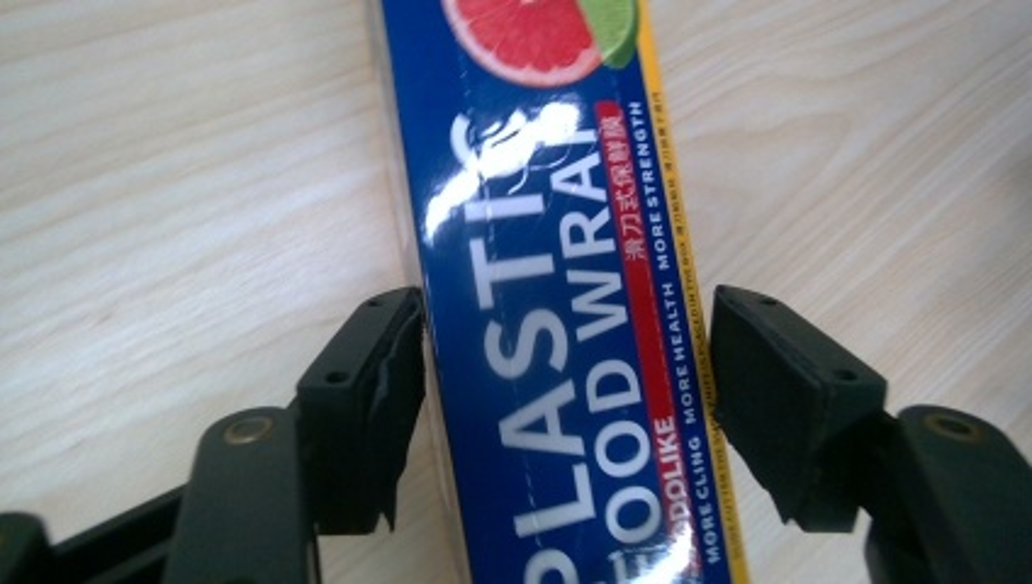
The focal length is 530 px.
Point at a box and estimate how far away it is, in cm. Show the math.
Pixel: (548, 225)
Opposite edges: (430, 313), (691, 268)
Span in the image = sqrt((691 - 430)**2 + (313 - 268)**2) = 265 px
Physical span ~ 4.6 cm
Depth = focal length * physical span / span in the image = 530 * 4.6 / 265 = 9.2 cm
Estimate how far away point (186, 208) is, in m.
0.120
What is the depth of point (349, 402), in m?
0.068
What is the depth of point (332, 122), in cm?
13.1
